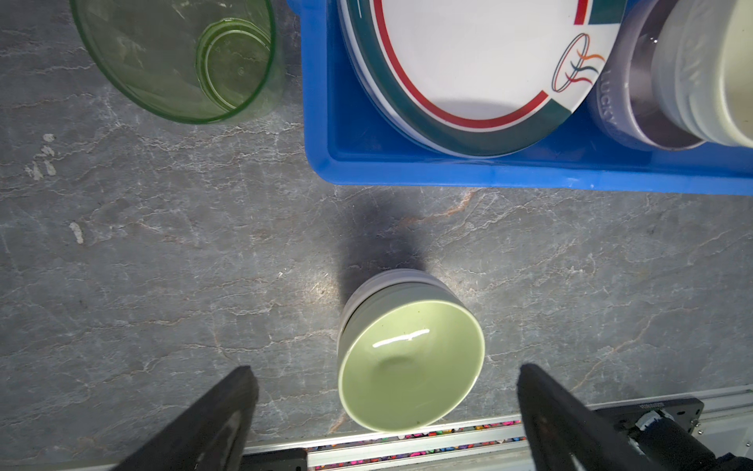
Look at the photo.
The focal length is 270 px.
Which way should the gripper move sideways to back away from the translucent green cup at pixel (191, 56), left or right, from the camera's view?
Answer: Right.
If the image is split into two equal columns numbered 0 and 1 from the right, which holds the translucent green cup at pixel (191, 56), column 0 or column 1?
Answer: Column 1.
